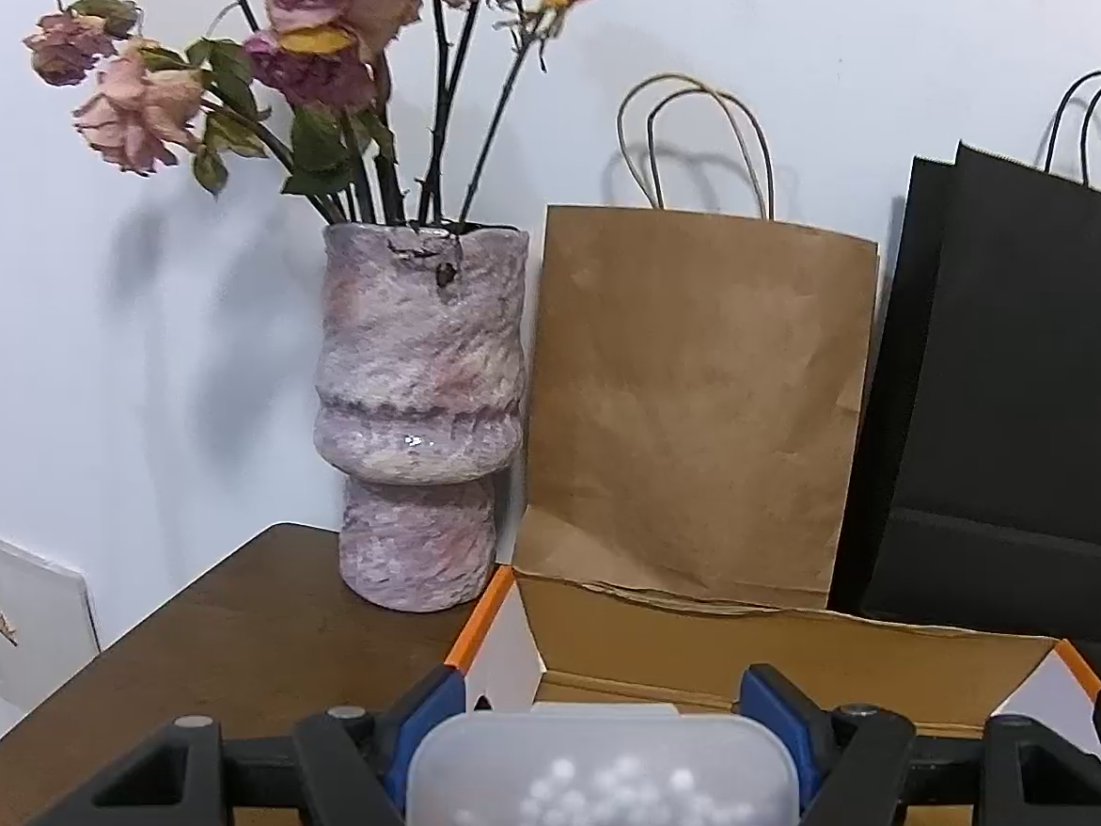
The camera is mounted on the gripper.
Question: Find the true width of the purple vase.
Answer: about 12.7 centimeters

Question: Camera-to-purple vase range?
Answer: about 37.4 centimeters

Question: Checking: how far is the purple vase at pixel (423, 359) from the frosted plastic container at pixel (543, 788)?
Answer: about 31.8 centimeters

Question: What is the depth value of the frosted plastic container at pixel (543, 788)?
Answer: about 9.5 centimeters

